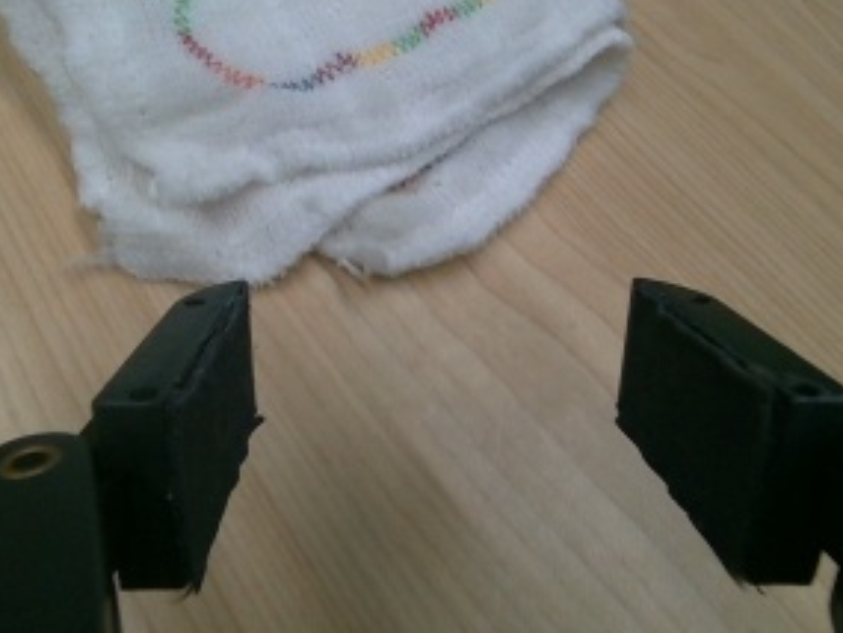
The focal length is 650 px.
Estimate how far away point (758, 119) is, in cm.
20.6
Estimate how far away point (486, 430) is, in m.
0.14
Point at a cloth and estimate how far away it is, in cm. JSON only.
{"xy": [329, 84], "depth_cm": 15.7}
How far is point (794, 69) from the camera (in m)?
0.22
